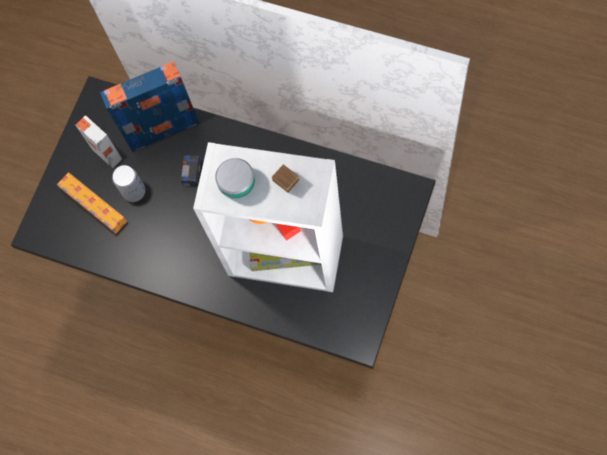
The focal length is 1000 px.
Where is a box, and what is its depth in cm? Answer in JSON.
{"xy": [92, 203], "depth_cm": 277.0}
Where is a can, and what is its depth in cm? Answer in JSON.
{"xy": [128, 183], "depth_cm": 269.3}
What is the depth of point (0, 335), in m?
3.69
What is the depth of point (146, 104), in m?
2.65
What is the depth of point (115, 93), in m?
2.60
